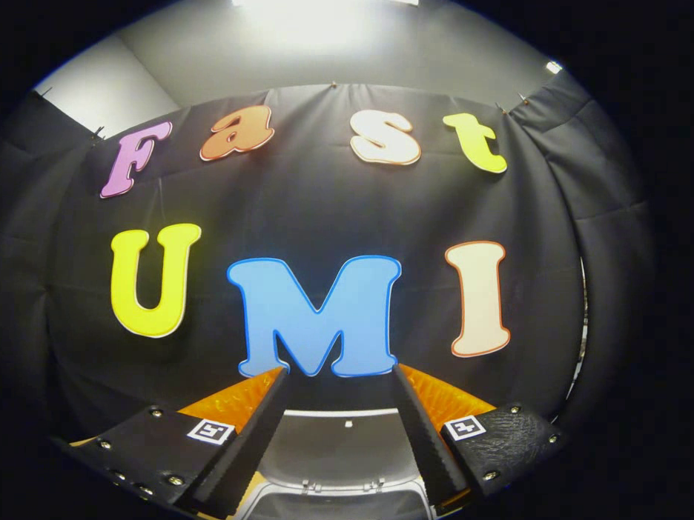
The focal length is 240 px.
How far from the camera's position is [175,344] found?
0.393 m

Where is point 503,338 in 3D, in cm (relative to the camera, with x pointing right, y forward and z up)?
(39.3, 46.9, -21.9)

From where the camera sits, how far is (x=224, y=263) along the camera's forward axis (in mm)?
453

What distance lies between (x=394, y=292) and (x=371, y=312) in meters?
0.067

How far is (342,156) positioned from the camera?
0.554m

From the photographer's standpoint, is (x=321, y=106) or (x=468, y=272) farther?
(x=321, y=106)

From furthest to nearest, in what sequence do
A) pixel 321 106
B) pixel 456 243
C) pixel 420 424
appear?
pixel 321 106 → pixel 456 243 → pixel 420 424

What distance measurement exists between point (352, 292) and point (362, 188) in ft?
0.899

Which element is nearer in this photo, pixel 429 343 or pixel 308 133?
pixel 429 343

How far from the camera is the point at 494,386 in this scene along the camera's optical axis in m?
0.435

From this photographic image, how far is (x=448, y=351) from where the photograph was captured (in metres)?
0.456

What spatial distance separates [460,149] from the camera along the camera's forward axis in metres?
0.600

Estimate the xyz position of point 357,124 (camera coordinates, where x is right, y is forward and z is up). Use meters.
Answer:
(0.030, 0.590, 0.448)

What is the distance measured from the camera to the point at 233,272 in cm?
44.9

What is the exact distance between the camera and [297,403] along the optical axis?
1.313 feet

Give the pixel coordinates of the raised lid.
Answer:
(339,450)

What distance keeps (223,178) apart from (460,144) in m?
0.691

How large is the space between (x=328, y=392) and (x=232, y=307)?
0.915ft
